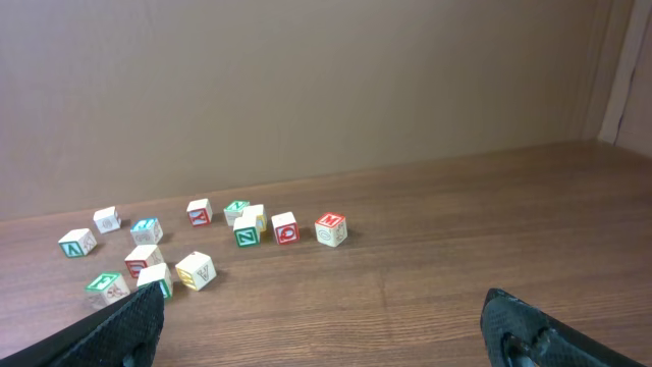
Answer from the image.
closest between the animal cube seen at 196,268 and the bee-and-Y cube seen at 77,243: The animal cube.
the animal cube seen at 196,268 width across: 4.0 centimeters.
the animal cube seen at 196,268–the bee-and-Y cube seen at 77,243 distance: 23.7 centimeters.
